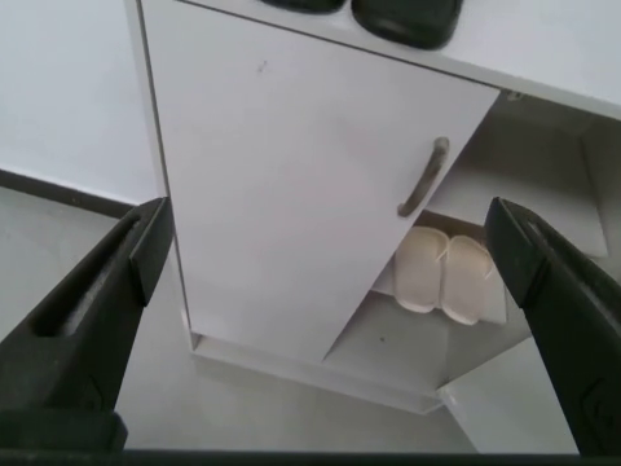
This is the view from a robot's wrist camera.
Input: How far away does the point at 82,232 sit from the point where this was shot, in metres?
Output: Estimated at 1.021 metres.
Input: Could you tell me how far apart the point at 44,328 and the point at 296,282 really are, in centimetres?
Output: It's about 47.9 centimetres.
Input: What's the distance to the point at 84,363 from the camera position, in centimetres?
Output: Roughly 7.8 centimetres from the viewpoint.
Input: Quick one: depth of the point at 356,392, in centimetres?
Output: The camera is 93.8 centimetres from the point at 356,392.
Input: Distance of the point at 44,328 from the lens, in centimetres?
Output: Looks like 8.0 centimetres.
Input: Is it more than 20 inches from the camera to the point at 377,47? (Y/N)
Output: N
